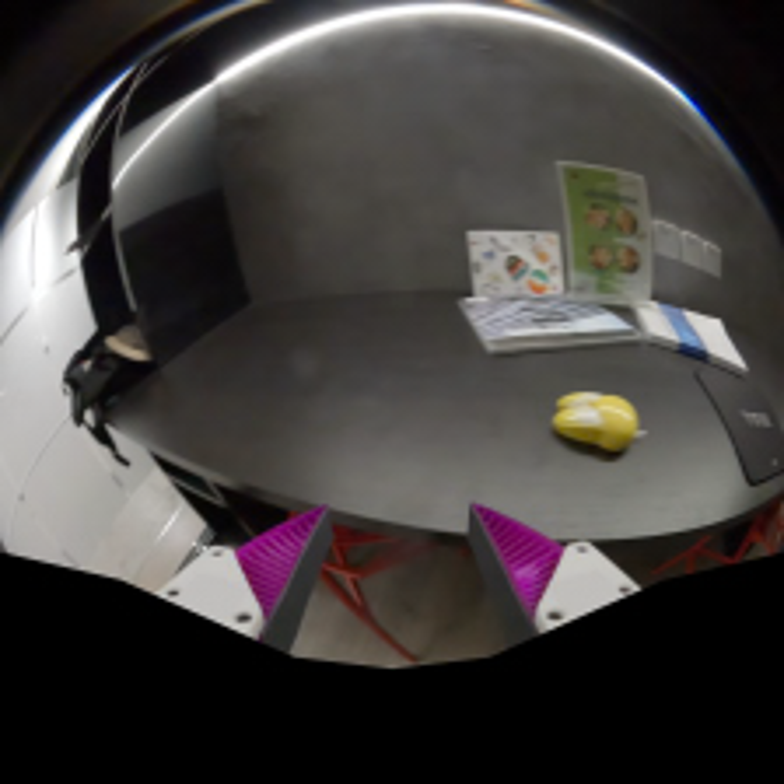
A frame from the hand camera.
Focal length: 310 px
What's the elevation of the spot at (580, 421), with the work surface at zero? Around 1.0 in.
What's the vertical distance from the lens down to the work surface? Around 8.5 in.
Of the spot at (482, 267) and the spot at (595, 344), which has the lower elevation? The spot at (595, 344).
